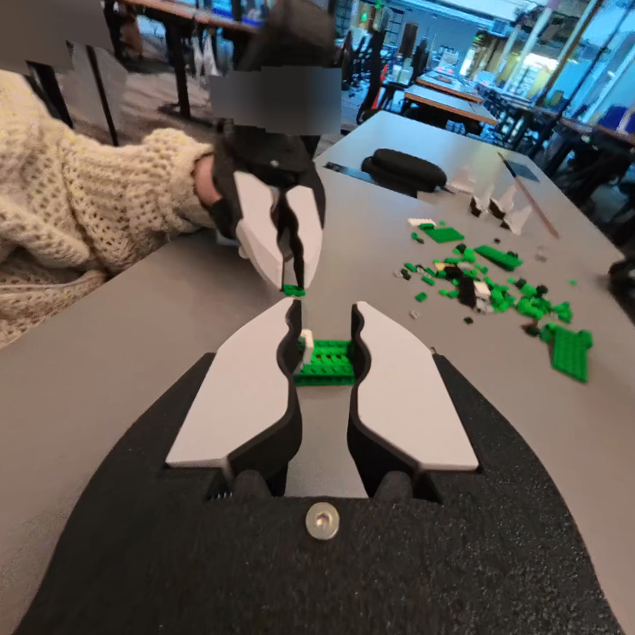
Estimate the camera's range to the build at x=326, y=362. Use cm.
21.1
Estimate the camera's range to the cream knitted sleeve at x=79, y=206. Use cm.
27.8
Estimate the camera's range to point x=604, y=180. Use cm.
304.8
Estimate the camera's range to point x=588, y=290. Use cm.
41.7
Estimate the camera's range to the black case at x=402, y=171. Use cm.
65.5
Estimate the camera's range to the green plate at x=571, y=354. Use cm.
29.0
